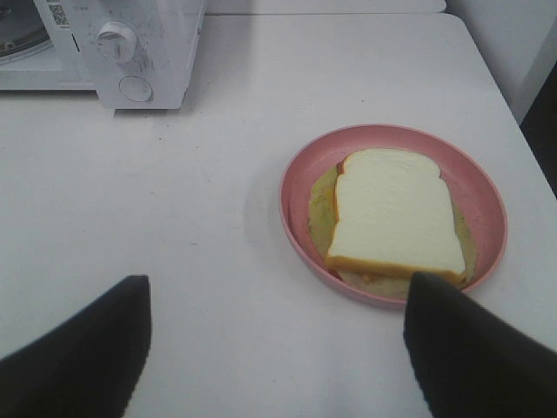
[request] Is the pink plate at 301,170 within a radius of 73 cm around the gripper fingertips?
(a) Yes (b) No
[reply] a
